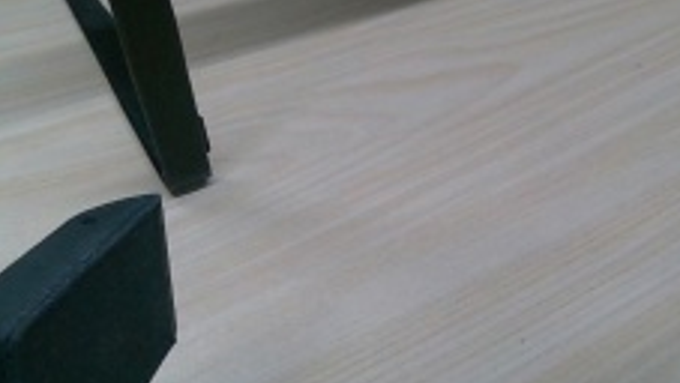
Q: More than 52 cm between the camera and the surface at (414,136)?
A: No.
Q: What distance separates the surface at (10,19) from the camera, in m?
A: 0.295 m.
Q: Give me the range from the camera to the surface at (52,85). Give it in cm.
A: 25.3 cm.
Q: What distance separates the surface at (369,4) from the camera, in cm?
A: 28.5 cm.
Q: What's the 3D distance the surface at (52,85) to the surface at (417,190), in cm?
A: 15.0 cm.
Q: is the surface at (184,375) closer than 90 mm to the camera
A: No.
